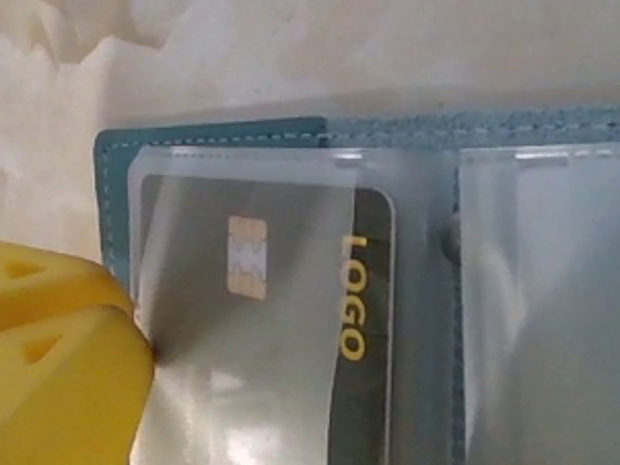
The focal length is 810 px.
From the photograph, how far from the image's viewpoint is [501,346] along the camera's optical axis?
9.0 cm

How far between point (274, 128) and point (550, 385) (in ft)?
0.180

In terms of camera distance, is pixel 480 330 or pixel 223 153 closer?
pixel 480 330

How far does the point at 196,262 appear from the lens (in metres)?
0.120

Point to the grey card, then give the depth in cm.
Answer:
[268,352], 11.0 cm

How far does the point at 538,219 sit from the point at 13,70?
0.129 meters

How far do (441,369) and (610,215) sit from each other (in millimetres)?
27

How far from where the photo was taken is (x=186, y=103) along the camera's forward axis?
135 millimetres

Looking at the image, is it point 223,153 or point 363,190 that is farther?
point 223,153

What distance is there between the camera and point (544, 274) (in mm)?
85

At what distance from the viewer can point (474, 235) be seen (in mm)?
92

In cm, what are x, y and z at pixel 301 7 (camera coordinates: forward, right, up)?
(11.5, -0.1, 3.2)

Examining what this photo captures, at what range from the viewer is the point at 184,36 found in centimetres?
13.4

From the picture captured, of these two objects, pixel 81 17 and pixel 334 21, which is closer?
pixel 334 21

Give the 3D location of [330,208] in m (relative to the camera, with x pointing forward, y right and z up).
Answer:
(0.100, 0.003, 0.003)

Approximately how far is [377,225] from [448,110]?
1.8 cm

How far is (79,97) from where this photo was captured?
0.157m

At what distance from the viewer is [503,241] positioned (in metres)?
0.089
